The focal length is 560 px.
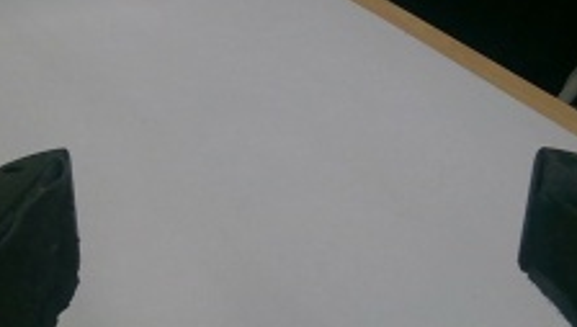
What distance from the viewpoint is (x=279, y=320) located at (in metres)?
0.218

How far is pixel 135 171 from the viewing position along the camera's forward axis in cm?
25.4

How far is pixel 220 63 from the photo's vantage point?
347mm

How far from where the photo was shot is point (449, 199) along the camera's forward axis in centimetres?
31.2

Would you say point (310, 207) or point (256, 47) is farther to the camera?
point (256, 47)

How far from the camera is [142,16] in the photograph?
1.191 ft

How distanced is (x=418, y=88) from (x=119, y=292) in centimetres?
26.8

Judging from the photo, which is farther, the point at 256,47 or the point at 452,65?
the point at 452,65

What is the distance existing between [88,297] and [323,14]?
0.319 m

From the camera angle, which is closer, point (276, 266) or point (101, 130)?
point (276, 266)

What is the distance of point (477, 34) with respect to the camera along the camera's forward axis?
203.4cm

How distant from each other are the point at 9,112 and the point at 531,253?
0.238 m

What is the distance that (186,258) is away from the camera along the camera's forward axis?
0.744 feet

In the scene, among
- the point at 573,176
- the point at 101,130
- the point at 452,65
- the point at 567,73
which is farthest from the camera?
the point at 567,73

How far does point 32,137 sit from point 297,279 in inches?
5.34

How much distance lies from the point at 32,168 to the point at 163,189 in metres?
0.169

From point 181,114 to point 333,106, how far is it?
100 mm

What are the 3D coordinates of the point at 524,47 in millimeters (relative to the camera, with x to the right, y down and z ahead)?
(785, -390, 1916)

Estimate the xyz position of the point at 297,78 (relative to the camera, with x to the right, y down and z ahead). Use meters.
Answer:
(0.005, -0.055, 0.361)

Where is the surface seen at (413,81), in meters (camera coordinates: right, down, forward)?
(0.089, -0.060, 0.408)

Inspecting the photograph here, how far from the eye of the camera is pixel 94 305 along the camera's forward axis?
198 millimetres

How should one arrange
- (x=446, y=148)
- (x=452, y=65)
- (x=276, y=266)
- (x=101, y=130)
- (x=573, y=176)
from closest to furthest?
(x=573, y=176)
(x=276, y=266)
(x=101, y=130)
(x=446, y=148)
(x=452, y=65)

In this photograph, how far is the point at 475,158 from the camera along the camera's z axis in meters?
0.353
